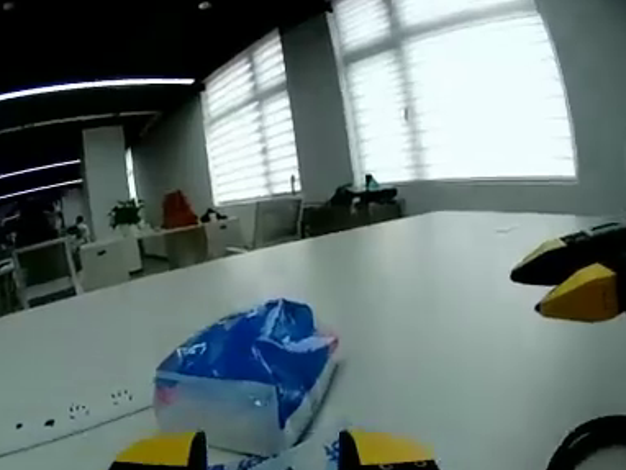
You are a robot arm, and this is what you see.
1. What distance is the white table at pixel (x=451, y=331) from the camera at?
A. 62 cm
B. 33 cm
B
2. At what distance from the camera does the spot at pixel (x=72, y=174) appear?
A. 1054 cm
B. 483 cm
B
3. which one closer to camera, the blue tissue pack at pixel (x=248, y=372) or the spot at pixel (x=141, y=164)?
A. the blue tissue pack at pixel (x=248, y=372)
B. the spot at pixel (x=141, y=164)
A
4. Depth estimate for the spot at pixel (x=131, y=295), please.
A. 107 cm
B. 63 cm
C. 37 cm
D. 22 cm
B
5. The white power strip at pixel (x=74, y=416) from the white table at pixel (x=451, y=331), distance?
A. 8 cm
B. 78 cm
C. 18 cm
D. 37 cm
D
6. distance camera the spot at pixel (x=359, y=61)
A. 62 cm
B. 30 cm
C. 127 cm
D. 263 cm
D
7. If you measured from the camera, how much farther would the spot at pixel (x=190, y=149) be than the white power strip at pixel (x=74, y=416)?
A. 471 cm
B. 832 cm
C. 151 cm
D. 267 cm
A
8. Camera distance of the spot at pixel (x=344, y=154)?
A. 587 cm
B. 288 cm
B
